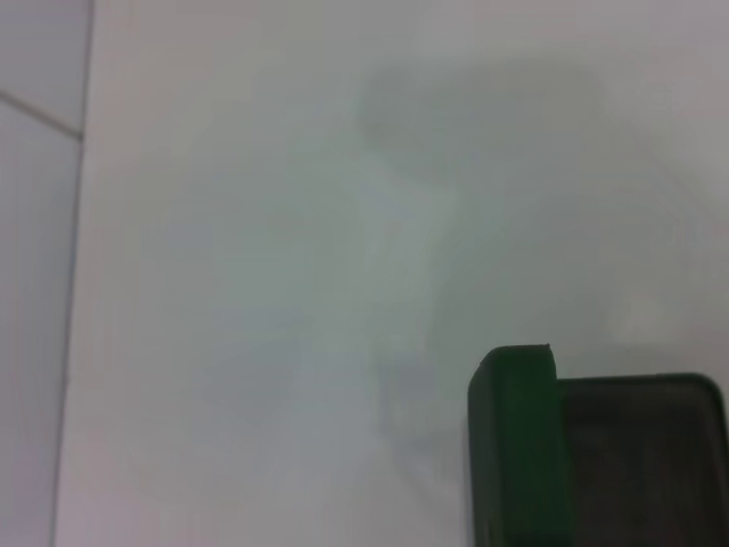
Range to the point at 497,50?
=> 12.9in
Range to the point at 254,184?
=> 14.1in
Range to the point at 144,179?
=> 15.5in
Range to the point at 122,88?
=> 16.4in
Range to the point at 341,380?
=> 12.7in
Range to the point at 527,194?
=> 12.2in
